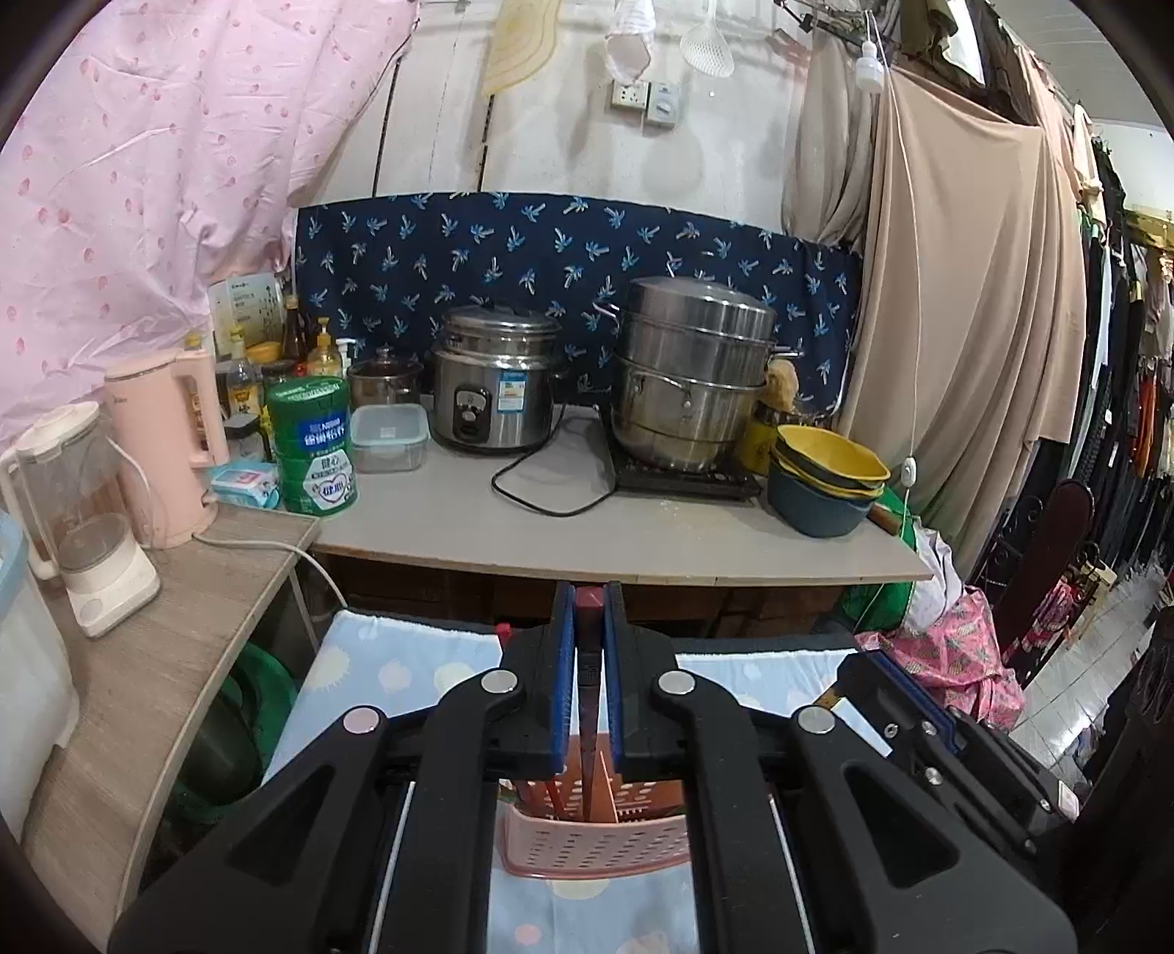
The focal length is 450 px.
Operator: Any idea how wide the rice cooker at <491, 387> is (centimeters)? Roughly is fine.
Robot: roughly 22 cm
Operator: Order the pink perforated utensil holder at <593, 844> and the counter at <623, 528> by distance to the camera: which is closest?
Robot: the pink perforated utensil holder
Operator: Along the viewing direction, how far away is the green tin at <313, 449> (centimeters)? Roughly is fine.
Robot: The green tin at <313, 449> sits about 53 cm away.
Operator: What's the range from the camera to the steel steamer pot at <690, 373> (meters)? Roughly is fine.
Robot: It's about 0.70 m away.
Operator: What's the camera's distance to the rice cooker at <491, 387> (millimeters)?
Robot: Depth: 768 mm.
